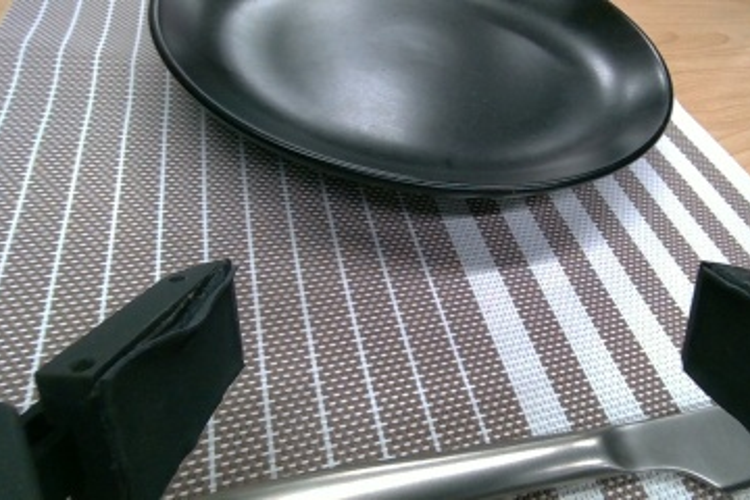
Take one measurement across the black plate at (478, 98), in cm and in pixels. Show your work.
Actual span ≈ 17.4 cm
Edge pixels: (196, 97), (671, 97)
Apparent span = 671 - 196 = 475 px
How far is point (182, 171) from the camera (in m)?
0.152
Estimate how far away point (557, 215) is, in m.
0.167
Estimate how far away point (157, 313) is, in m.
0.067
